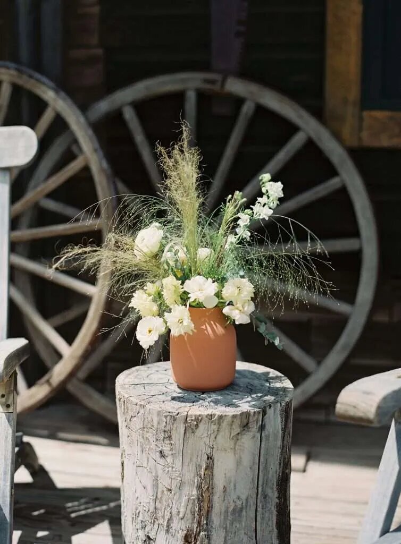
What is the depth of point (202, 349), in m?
1.84
